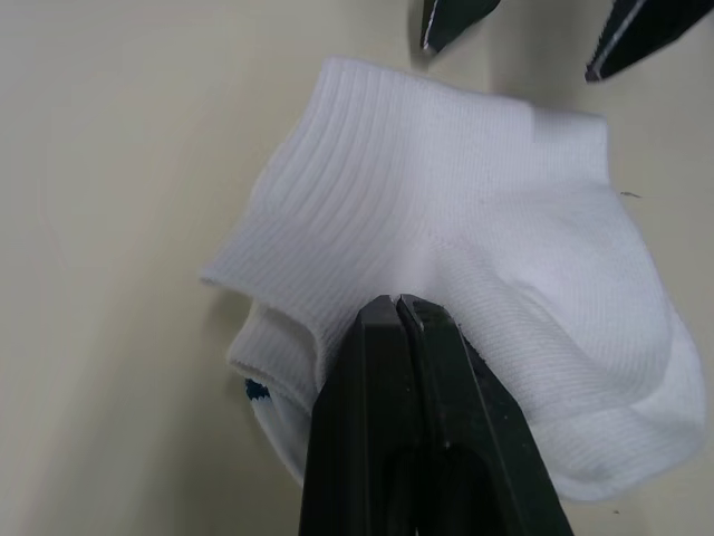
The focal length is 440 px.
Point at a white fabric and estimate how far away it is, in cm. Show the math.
Position in the image: (466, 201)
Edge pixels: (235, 231), (682, 326)
Apparent size = sqrt((682 - 235)**2 + (326 - 231)**2) = 457 px
Physical size ~ 10.4 cm
Depth = focal length * physical size / apparent size = 440 * 10.4 / 457 = 10.0 cm
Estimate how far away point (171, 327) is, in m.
0.11
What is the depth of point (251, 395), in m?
0.09
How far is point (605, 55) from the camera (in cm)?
10.1
